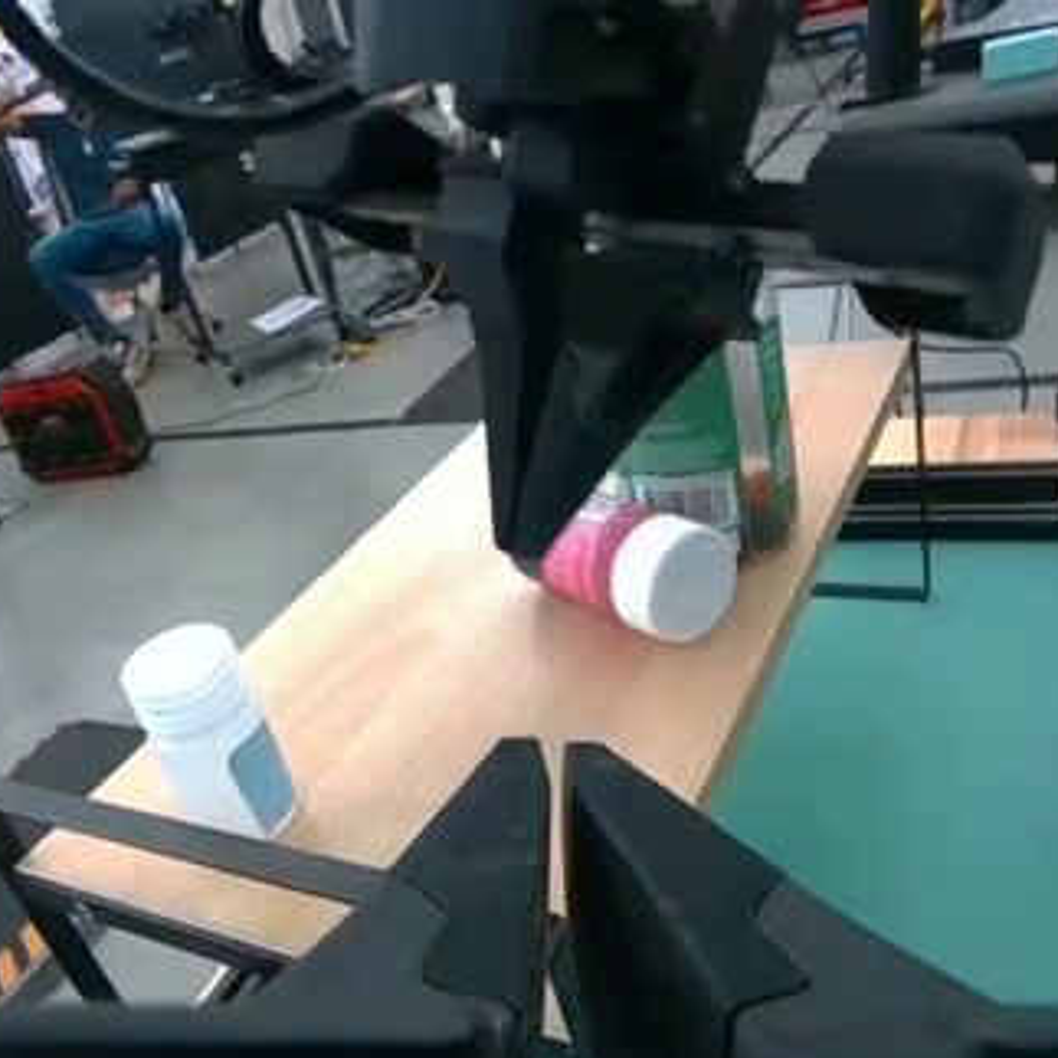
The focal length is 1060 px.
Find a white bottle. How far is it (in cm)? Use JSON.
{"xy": [181, 673], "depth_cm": 28.2}
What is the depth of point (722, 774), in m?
0.296
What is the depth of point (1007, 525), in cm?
58.6
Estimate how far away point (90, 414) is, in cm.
358.8
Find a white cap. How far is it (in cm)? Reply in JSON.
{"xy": [679, 561], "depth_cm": 31.9}
